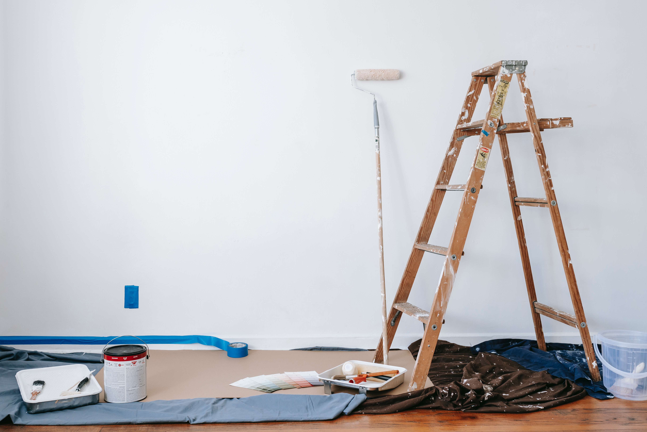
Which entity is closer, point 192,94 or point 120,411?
point 120,411

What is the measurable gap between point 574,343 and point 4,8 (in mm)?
3585

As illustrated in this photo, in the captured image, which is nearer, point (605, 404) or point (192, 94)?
point (605, 404)

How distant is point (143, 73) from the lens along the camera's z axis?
2383mm

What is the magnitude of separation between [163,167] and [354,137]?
3.45 feet

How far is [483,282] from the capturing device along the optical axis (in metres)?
2.47

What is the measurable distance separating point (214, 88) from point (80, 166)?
0.84 metres

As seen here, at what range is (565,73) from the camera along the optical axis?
244cm

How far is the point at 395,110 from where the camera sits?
2.42 metres

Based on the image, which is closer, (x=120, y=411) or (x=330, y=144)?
(x=120, y=411)

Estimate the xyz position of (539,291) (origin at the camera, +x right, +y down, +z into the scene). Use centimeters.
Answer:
(120, 42, 248)

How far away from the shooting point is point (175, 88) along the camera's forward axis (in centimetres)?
239

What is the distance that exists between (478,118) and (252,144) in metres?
1.24

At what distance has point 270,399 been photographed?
69.5 inches

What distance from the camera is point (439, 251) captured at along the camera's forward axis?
6.30ft

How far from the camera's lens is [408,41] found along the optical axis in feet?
7.88

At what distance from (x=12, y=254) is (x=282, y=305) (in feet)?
4.89

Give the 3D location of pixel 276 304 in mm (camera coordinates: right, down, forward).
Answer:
(-258, 483, 2444)

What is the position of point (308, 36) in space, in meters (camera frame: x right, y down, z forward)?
(-0.08, -0.97, 2.39)

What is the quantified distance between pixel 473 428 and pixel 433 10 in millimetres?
2027

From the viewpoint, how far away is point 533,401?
1776mm
